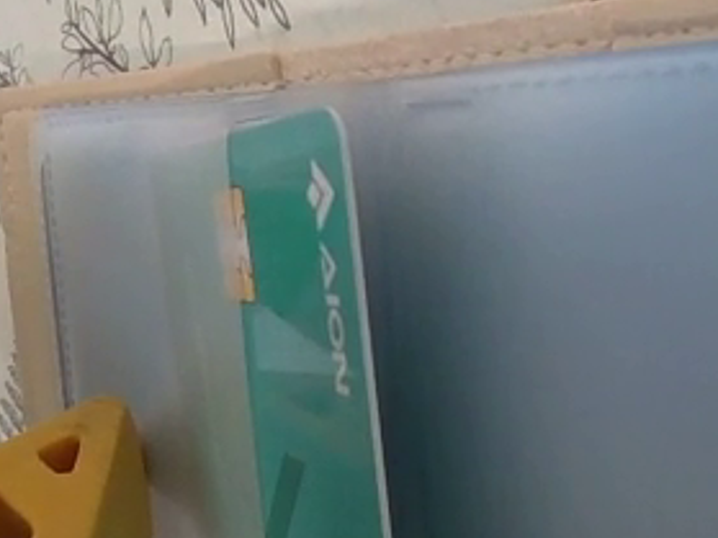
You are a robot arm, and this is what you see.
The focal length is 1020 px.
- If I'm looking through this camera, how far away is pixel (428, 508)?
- About 10.8 centimetres.
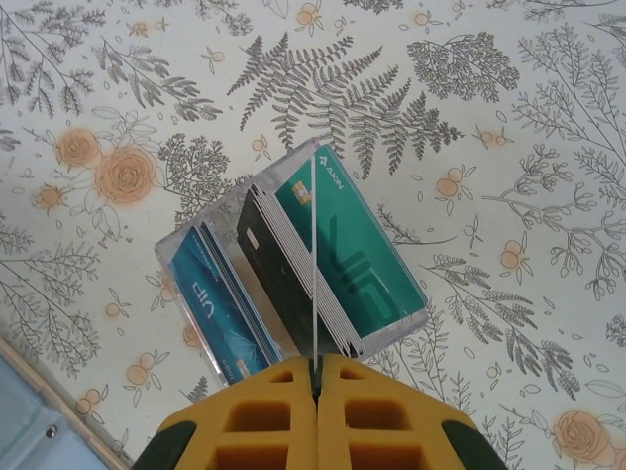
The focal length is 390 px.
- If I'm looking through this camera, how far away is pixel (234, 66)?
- About 27.1 centimetres.
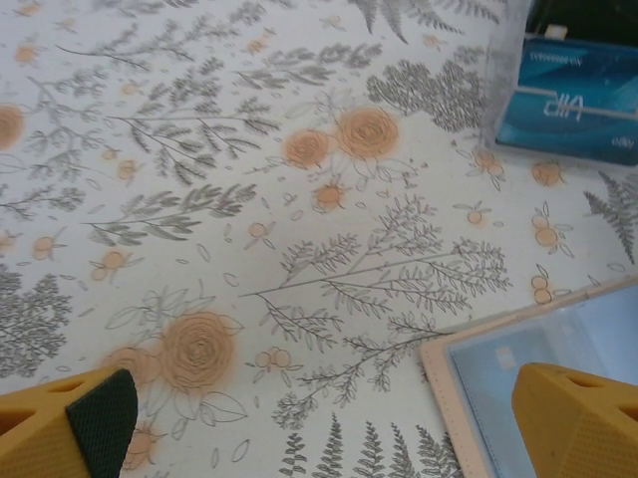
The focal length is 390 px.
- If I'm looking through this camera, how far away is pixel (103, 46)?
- About 29.8 centimetres.
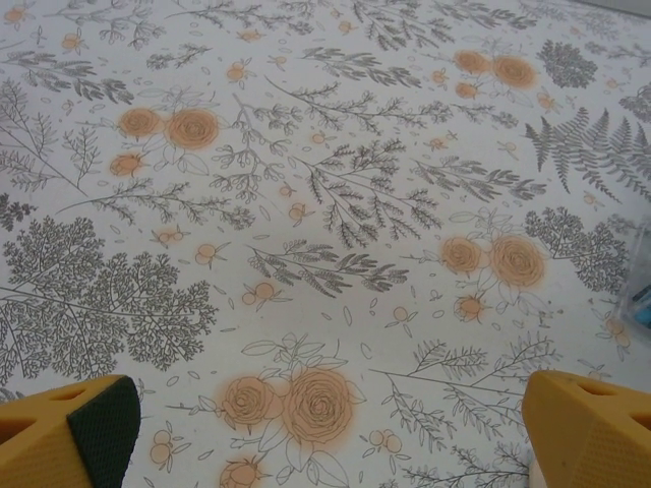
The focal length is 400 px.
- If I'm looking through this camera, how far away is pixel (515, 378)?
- About 25.4 centimetres.
